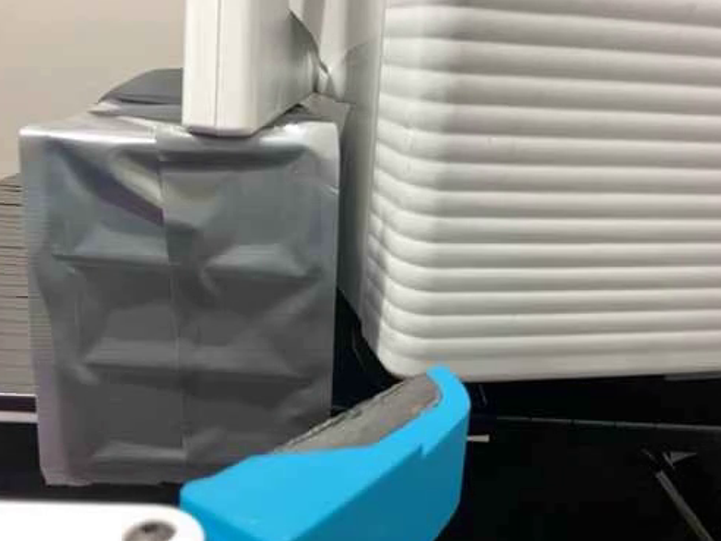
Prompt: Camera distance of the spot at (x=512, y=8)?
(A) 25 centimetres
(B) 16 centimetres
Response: (B)

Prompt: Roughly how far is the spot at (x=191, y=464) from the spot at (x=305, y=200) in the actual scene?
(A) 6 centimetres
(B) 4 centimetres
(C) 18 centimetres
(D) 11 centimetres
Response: (D)

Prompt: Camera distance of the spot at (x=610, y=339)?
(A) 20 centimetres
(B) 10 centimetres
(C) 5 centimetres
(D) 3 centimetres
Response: (A)

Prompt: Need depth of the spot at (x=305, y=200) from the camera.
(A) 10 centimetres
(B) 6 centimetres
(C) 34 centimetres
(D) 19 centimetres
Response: (D)

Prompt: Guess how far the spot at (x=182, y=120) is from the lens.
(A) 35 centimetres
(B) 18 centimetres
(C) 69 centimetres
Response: (B)

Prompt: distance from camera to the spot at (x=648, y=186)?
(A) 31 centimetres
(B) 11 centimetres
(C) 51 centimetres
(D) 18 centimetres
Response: (D)

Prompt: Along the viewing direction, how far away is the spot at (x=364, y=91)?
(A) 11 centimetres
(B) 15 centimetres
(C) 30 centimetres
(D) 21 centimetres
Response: (D)

